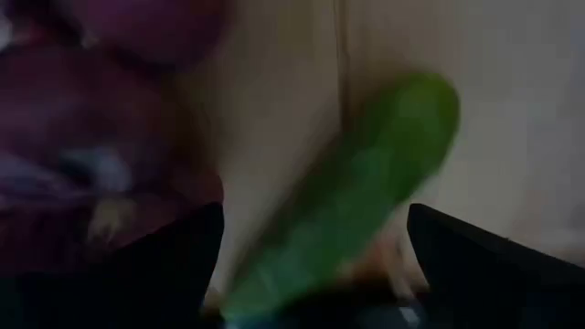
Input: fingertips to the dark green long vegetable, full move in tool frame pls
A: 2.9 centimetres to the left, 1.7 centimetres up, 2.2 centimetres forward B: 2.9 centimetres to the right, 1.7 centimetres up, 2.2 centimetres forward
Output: B
